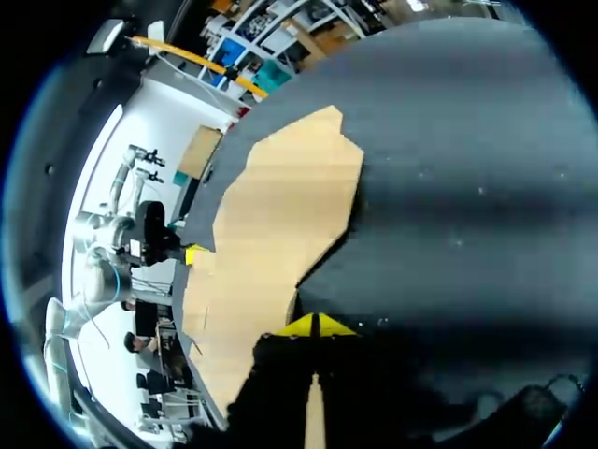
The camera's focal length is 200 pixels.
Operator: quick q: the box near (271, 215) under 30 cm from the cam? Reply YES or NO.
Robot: YES.
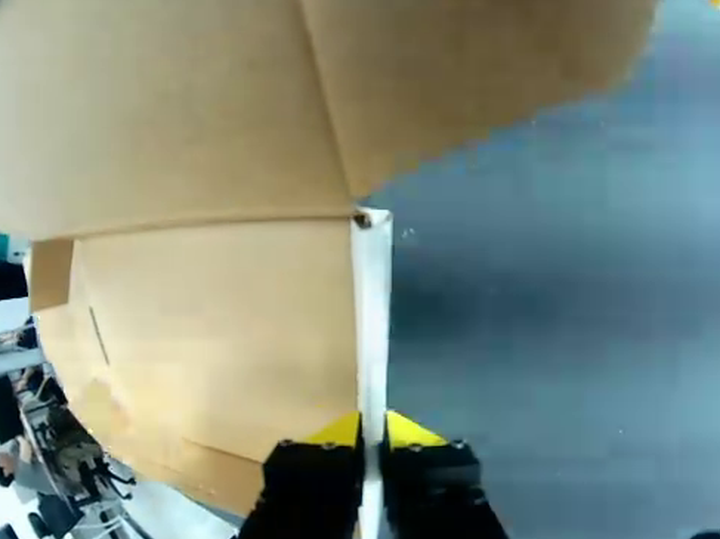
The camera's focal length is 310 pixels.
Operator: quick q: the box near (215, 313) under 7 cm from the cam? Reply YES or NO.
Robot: NO.
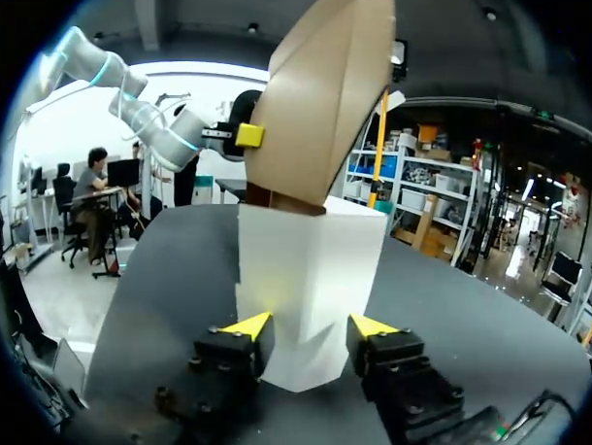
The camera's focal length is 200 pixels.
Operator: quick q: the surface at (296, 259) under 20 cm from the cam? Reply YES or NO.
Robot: YES.
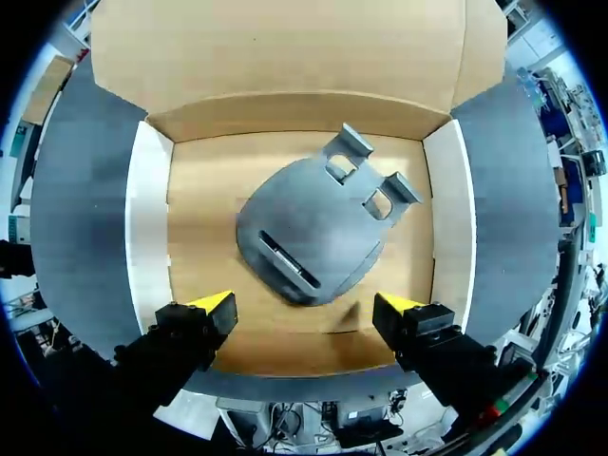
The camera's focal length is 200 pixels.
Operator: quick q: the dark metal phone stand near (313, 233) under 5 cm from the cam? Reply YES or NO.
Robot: NO.
